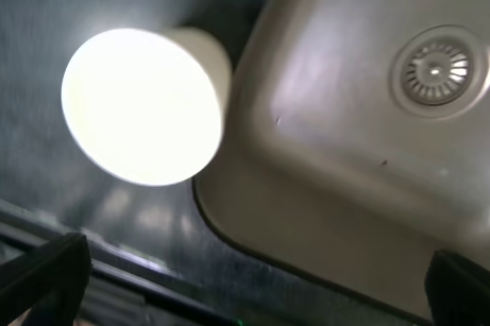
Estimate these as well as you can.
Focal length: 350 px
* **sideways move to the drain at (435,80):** Right 4.2 inches.
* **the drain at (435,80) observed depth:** 9.1 inches.
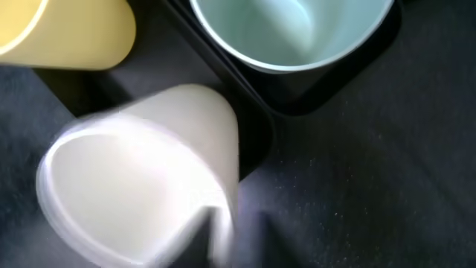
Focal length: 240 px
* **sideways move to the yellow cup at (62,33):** Left 3.2 inches.
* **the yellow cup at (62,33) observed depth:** 4.2 inches.
